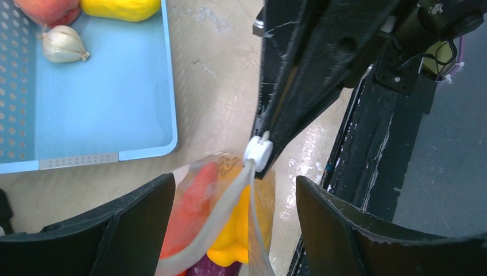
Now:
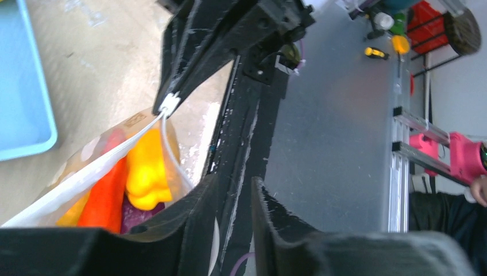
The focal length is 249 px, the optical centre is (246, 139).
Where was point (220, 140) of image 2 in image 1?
[340, 159]
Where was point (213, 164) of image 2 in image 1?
[329, 187]
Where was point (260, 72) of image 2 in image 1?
[397, 79]
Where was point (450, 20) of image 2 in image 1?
out of view
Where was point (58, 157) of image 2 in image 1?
[176, 160]
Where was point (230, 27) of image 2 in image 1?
moved
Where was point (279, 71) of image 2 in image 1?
[424, 77]
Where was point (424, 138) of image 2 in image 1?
out of view
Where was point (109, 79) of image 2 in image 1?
[228, 85]
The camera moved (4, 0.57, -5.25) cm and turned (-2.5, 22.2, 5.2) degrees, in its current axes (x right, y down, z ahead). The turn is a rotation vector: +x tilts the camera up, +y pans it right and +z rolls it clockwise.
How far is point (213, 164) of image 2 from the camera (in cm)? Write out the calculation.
Match in image 1: (329, 187)
Lens distortion: small
Without the rotation = (329, 187) rotated by (2.5, -22.2, -5.2) degrees = (233, 171)
Parallax in x = 233 − 213 = 20 px
Pixels from centre = 233 − 246 = -13 px
Depth = (focal length × move right − pixels from centre × move ahead) / parallax = (249 × 4 − (-13) × (-5.25)) / 20 = (996 − 68.25) / 20 = 927.75 / 20 = 46.4 cm
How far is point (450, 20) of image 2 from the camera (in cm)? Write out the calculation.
Match in image 1: out of view, so can't triangulate
Depth by eye ≈ 147.5 cm
